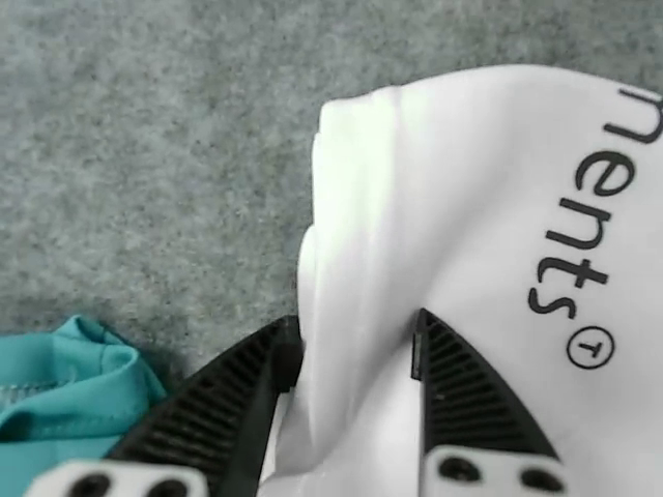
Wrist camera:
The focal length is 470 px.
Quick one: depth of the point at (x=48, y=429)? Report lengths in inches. about 3.8 in
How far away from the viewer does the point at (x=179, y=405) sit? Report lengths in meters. about 0.091 m
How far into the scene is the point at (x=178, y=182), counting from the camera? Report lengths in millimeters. about 113 mm
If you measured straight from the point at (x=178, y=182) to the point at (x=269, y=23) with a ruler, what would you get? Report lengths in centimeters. about 4.2 cm
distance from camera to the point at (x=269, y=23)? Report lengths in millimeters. about 106 mm
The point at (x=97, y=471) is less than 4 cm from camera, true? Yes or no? no
